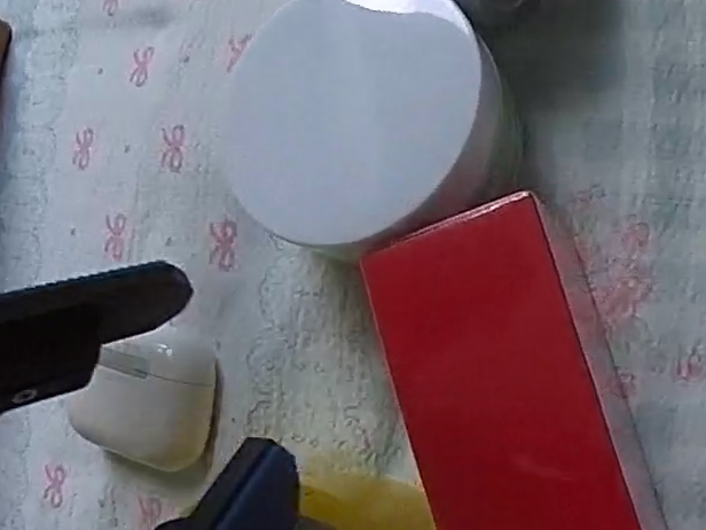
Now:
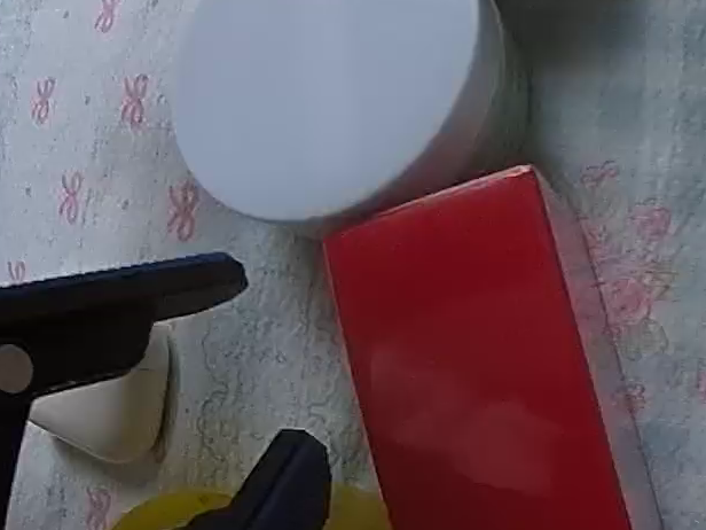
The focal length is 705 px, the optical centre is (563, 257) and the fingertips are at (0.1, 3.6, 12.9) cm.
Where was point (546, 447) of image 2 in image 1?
[553, 434]
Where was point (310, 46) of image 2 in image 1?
[339, 100]
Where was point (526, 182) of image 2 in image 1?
[526, 206]
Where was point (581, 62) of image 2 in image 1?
[567, 101]
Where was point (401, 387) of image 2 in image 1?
[428, 387]
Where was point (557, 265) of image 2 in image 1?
[555, 276]
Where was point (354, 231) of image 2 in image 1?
[381, 254]
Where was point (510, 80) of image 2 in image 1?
[507, 121]
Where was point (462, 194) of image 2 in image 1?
[472, 218]
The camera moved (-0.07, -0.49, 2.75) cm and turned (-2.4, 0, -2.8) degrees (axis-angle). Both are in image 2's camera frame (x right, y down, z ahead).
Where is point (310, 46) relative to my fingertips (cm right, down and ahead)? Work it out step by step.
Match in image 1: (339, 100)
Lens distortion: too large to triangulate
Estimated depth ≈ 12.2 cm
Right of the camera ≈ -4.8 cm
Down from the camera ≈ -4.0 cm
From the fingertips = (right, down, depth) - fingertips = (-4.8, -4.0, 12.2) - (0.1, 3.6, 12.9) = (-4.9, -7.6, -0.7) cm
Between the fingers? no
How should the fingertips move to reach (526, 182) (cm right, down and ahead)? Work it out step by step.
Match in image 1: (526, 206)
Lens distortion: small
Without the rotation = (526, 206) rotated by (2.4, 0, 2.8) degrees = (529, 174)
Shift in y = 174 - 182 = -8 px, too small to triangulate
Estimated depth ≈ 11.5 cm
Right of the camera = (x - centre x) * depth / focal length = (526 - 563) * 11.5 / 705 = -0.6 cm
Down from the camera = (y - centre y) * depth / focal length = (182 - 257) * 11.5 / 705 = -1.2 cm
From the fingertips = (right, down, depth) - fingertips = (-0.6, -1.2, 11.5) - (0.1, 3.6, 12.9) = (-0.7, -4.8, -1.4) cm
Between the fingers? no
